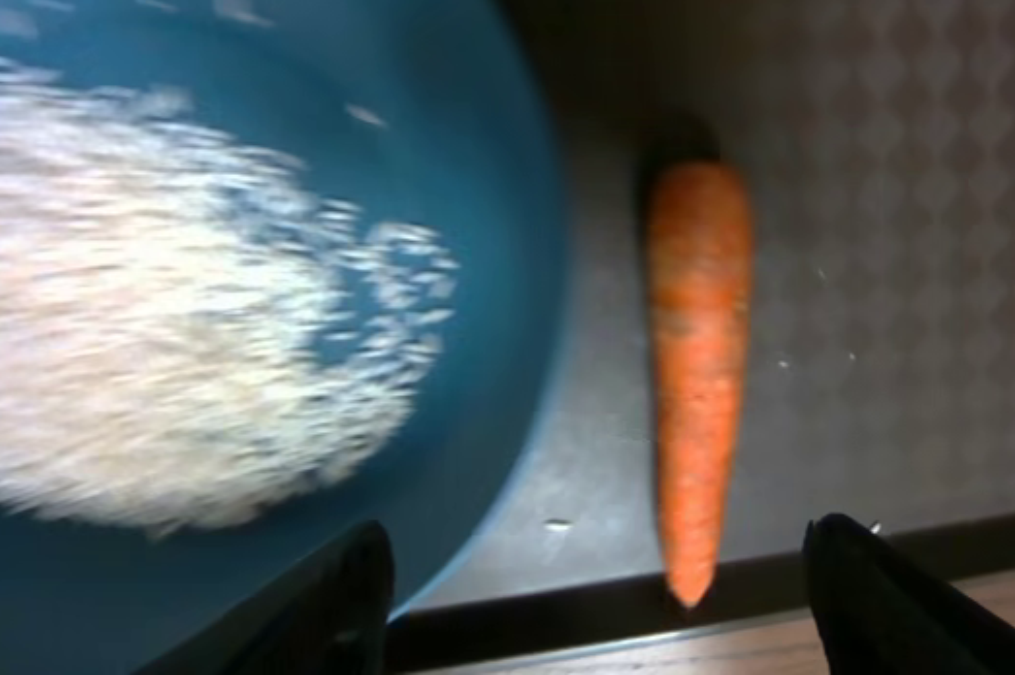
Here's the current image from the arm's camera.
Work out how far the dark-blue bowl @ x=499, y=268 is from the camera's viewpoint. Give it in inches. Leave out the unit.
6.3

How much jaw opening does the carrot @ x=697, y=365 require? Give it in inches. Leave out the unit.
1.0

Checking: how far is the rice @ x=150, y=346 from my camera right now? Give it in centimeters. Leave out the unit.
16.7

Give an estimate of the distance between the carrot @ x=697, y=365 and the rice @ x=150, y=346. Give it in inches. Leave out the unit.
5.8

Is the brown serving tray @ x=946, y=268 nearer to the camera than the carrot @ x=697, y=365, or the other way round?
carrot

